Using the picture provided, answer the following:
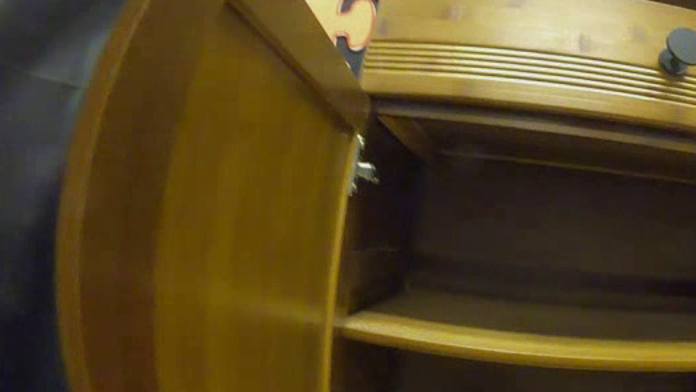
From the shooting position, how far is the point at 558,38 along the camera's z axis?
31.7 cm

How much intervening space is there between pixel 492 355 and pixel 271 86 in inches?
11.28

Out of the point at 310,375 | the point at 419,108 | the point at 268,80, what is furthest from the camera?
the point at 419,108

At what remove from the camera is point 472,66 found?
33.7 centimetres

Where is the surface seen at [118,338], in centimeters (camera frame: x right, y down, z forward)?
(-7.7, 4.8, 11.5)

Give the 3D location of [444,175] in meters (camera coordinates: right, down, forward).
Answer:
(0.147, -0.036, 0.642)

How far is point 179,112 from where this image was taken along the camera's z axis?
140 millimetres

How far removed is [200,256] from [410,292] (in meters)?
0.456

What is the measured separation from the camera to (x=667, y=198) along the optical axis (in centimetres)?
52.9

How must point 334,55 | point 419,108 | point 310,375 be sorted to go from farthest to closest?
point 419,108 > point 310,375 > point 334,55

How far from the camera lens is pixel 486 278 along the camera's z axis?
2.048ft

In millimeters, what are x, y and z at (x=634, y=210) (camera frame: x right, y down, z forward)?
(435, 24, 548)

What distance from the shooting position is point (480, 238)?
0.626m

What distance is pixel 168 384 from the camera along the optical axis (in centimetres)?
14.1

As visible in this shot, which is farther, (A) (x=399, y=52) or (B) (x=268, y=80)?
(A) (x=399, y=52)

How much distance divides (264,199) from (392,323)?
23.4 centimetres

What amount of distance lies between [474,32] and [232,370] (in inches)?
13.65

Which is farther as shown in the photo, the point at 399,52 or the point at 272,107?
the point at 399,52

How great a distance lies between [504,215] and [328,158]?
0.400m

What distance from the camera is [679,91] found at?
270 mm

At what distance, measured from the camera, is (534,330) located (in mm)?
395

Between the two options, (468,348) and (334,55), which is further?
(468,348)

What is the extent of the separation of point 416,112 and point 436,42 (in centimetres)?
7.7
